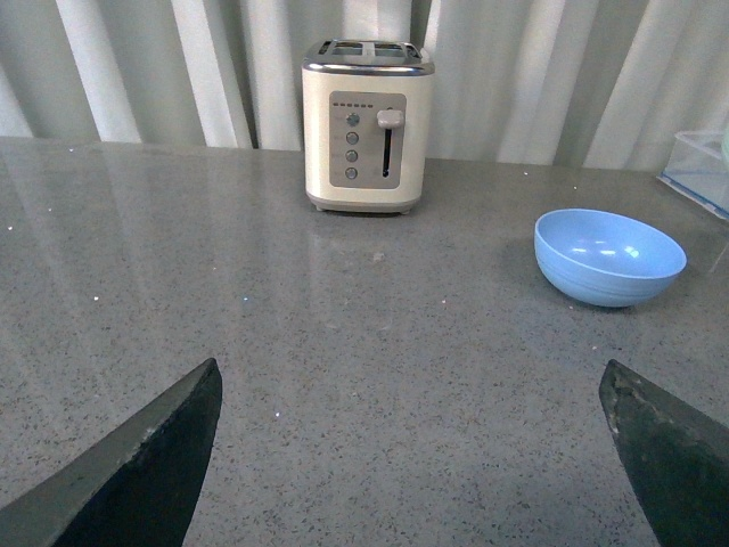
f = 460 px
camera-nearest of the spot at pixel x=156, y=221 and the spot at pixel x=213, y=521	The spot at pixel x=213, y=521
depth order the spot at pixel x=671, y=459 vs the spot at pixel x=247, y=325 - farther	The spot at pixel x=247, y=325
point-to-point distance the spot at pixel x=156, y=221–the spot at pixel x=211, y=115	304 millimeters
